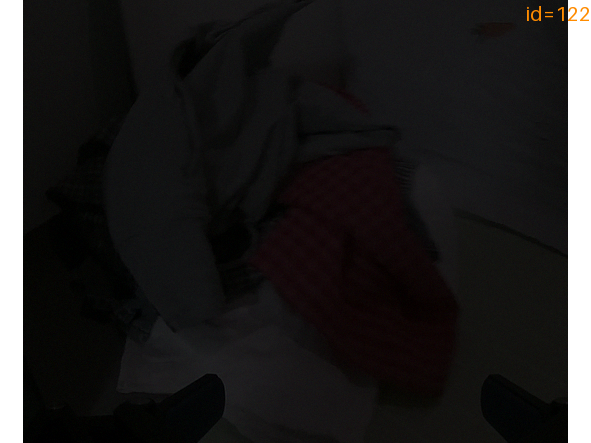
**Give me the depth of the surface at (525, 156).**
about 52.0 centimeters

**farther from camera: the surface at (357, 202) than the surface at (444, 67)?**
nope

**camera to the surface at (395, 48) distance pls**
about 61.2 centimeters

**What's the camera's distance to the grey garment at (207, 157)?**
about 36.7 centimeters

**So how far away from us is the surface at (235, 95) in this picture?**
about 37.4 centimeters

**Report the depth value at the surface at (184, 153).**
about 33.6 centimeters

